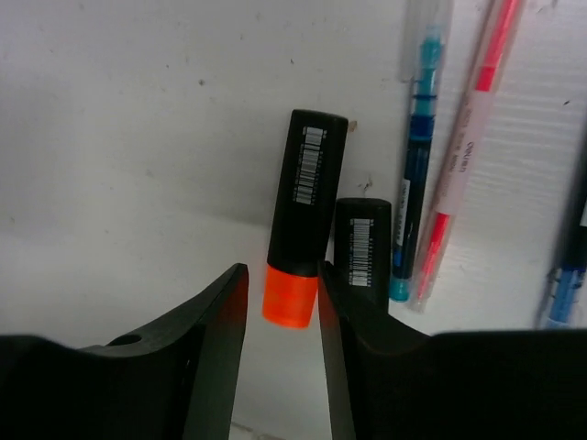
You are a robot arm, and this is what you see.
> How far to the left or right of where the gripper is pointing is the orange highlighter seen at column 316, row 137 in mm? A rough figure will do. Format: JSON Positive means left.
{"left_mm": -14}
> Along the approach direction, how far is the orange highlighter seen at column 316, row 137 past the fingertips in mm? A rough figure will do. Format: JSON
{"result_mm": 41}
